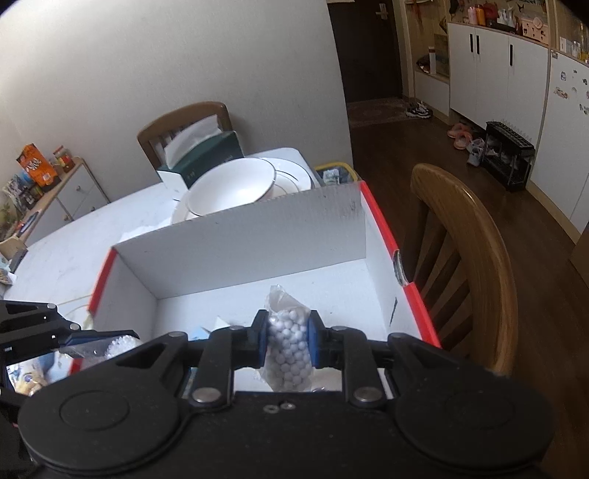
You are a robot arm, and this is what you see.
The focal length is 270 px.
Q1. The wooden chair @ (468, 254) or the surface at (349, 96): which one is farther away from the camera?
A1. The surface at (349, 96).

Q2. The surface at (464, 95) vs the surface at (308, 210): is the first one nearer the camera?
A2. No.

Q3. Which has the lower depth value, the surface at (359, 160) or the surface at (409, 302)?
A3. The surface at (409, 302).

